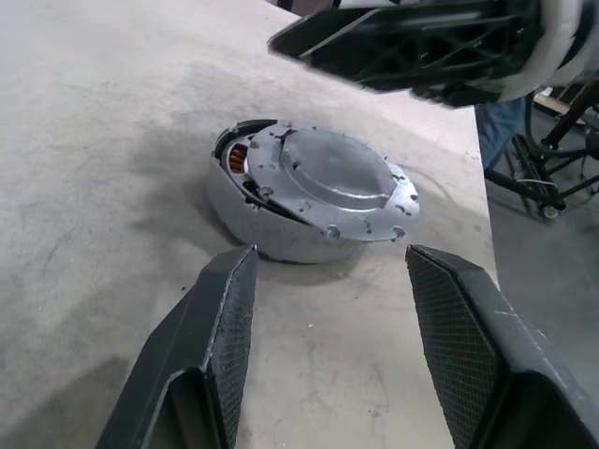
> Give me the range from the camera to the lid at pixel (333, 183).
around 6.3 inches
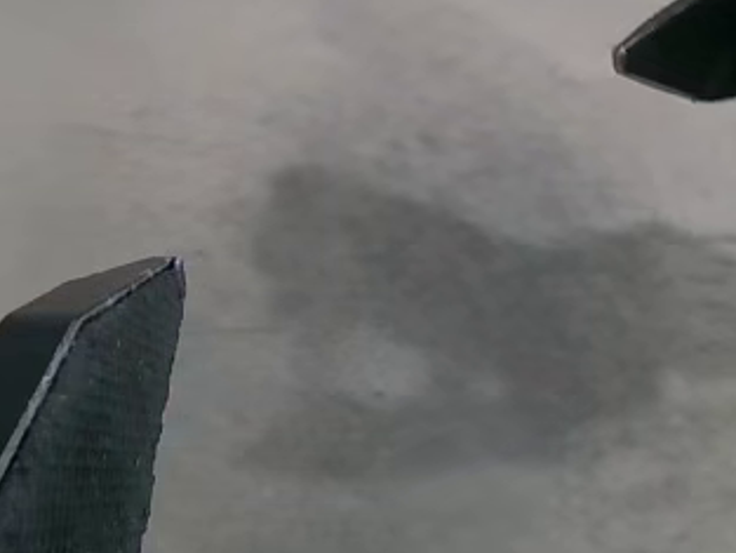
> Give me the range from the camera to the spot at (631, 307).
around 11.8 inches
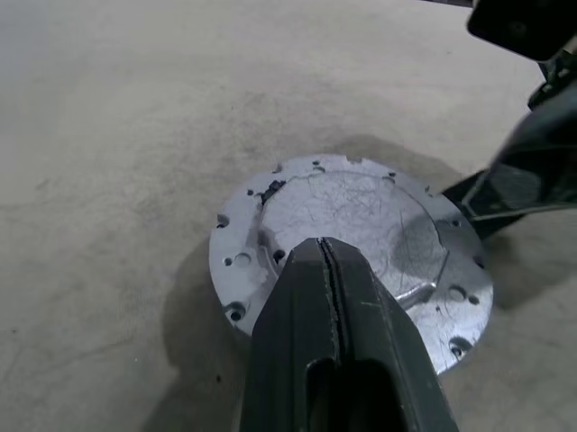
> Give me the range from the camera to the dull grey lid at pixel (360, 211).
around 4.8 inches
